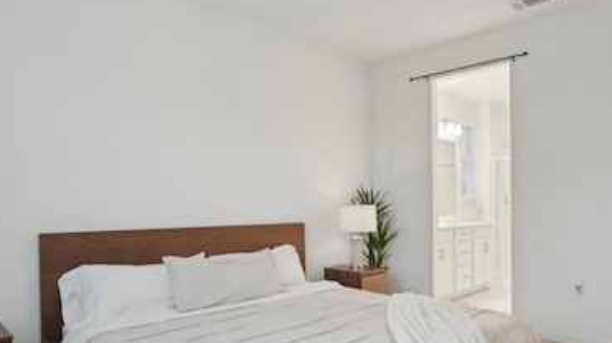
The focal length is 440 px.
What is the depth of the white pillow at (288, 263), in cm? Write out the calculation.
Edges: (282, 245), (295, 286)
True size ~ 37.1 cm
Size in the image = sqrt((295 - 282)**2 + (286 - 245)**2) = 43 px
Distance from the camera = focal length * true size / size in the image = 440 * 37.1 / 43 = 379.6 cm
